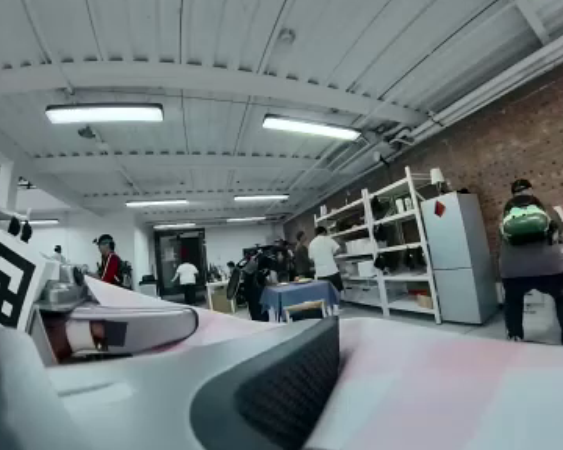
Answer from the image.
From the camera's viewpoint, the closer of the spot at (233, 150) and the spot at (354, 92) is the spot at (354, 92).
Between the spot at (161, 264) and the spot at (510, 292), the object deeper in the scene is the spot at (161, 264).
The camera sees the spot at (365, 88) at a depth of 2.29 m.
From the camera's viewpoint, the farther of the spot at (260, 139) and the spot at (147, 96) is the spot at (260, 139).
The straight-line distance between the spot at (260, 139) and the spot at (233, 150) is 0.51 m.
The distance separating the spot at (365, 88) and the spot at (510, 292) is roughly 2.51 m.
